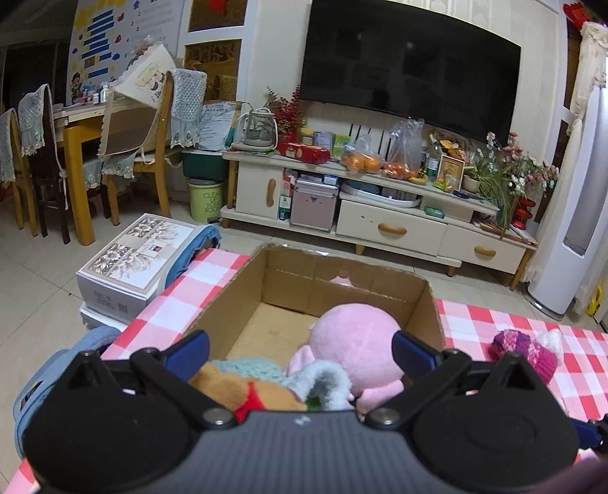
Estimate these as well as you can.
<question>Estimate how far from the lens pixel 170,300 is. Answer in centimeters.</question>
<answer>About 35.3cm.</answer>
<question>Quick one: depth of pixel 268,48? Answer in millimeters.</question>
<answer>Maybe 1199mm.</answer>
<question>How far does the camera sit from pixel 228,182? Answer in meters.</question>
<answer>Its depth is about 1.330m.</answer>
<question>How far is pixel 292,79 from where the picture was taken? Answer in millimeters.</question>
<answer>Somewhere near 1272mm.</answer>
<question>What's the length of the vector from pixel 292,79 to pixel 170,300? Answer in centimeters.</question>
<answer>Estimated: 139.7cm.</answer>
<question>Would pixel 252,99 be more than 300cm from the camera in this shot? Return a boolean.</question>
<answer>false</answer>
